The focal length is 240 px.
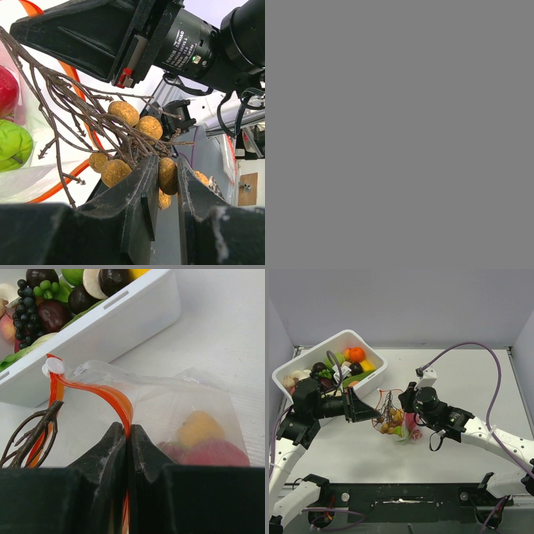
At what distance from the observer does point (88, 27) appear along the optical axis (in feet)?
0.636

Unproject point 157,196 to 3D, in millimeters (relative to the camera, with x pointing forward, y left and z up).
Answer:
(133, -14, -36)

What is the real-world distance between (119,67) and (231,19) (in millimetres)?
103

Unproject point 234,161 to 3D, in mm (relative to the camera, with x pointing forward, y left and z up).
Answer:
(1023, -460, -132)

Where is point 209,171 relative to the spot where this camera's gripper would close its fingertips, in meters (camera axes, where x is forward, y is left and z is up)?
(0.698, -0.261, -0.125)

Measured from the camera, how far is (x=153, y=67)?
0.785 m

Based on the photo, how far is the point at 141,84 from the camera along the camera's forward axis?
28.01 inches

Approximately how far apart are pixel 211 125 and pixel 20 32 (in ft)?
2.509

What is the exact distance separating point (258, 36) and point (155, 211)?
15.2 centimetres

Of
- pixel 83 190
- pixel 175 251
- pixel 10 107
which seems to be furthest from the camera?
pixel 175 251

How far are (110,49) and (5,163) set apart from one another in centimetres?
20.0

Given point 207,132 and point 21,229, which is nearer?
point 21,229

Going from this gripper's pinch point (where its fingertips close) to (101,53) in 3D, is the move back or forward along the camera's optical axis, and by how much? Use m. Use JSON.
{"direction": "forward", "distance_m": 0.058}

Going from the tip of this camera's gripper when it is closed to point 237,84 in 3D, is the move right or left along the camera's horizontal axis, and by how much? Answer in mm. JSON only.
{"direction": "right", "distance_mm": 85}

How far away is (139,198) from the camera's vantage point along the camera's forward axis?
0.085m

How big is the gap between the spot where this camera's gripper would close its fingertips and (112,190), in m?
0.062

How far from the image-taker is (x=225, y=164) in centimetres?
94.8

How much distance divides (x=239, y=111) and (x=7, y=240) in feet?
0.899

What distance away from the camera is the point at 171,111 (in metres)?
0.567

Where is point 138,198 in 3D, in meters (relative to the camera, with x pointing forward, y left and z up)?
(0.084, -0.002, -0.023)

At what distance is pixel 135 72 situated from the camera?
0.664 feet

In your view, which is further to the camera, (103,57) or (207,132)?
(207,132)

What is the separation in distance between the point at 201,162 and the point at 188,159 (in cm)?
8.7

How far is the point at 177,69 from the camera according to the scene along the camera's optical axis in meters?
0.217

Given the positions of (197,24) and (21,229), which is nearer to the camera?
(21,229)

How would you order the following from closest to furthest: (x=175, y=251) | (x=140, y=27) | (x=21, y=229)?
(x=21, y=229)
(x=140, y=27)
(x=175, y=251)

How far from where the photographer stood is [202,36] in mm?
202
